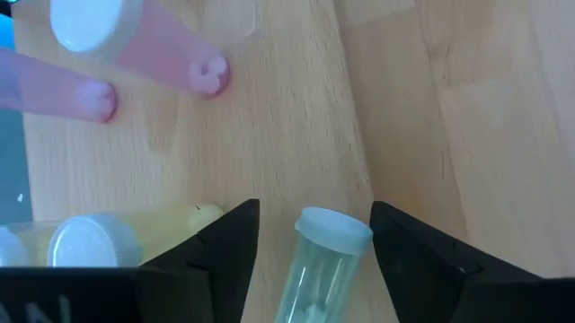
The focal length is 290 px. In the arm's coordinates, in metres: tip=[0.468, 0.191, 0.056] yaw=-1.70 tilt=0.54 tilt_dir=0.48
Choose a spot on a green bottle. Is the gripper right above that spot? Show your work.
Green bottle: at (314, 268)
Where the gripper would land: (317, 214)
Gap right in the image ≈ -0.001 m
Gap up in the image ≈ -0.019 m
Image right, in the arm's axes = (cos(yaw), sin(yaw)) = (cos(-1.70), sin(-1.70)) = (-0.129, -0.992)
Image up, in the arm's axes = (-sin(yaw), cos(yaw)) = (0.992, -0.129)
Move = gap right * image right + gap up * image up = -0.001 * (-0.129, -0.992) + (-0.019) * (0.992, -0.129) = (-0.019, 0.003) m
Target = tip + move = (0.468, 0.191) + (-0.019, 0.003) = (0.449, 0.194) m
Length of the move = sqrt((-0.019)^2 + 0.003^2) = 0.019 m
Lined up (within 0.02 m)? 0.019 < 0.02, so yes
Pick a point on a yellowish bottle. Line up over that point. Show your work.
Yellowish bottle: at (99, 238)
Where the gripper would land: (317, 214)
Gap right in the image ≈ -0.047 m
Gap up in the image ≈ -0.003 m
Image right, in the arm's axes = (cos(yaw), sin(yaw)) = (cos(-1.70), sin(-1.70)) = (-0.129, -0.992)
Image up, in the arm's axes = (-sin(yaw), cos(yaw)) = (0.992, -0.129)
Move = gap right * image right + gap up * image up = -0.047 * (-0.129, -0.992) + (-0.003) * (0.992, -0.129) = (0.003, 0.047) m
Target = tip + move = (0.468, 0.191) + (0.003, 0.047) = (0.471, 0.238) m
Length of the move = sqrt(0.003^2 + 0.047^2) = 0.047 m
Lined up before the move (within 0.02 m)? 0.047 >= 0.02, so no
